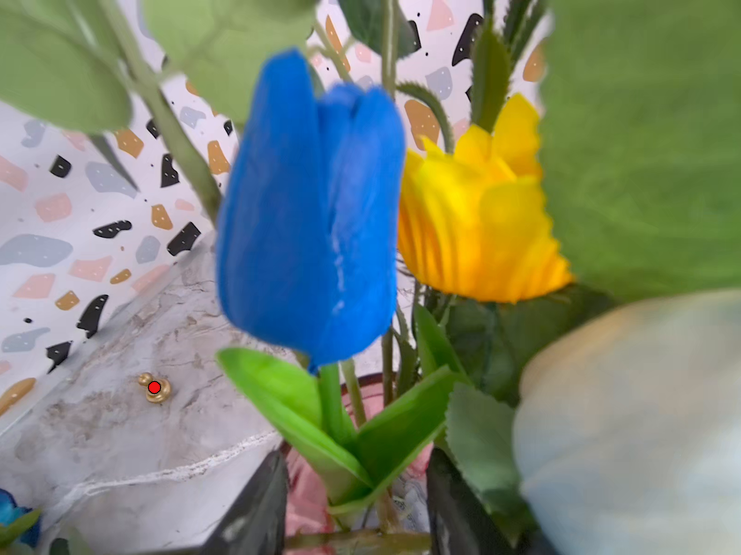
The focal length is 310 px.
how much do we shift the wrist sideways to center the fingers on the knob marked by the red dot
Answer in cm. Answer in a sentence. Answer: The horizontal offset in the image from the tool tip to the knob marked by the red dot is 22.1 centimetres to the left.
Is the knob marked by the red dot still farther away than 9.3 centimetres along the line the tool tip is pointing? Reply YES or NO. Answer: YES.
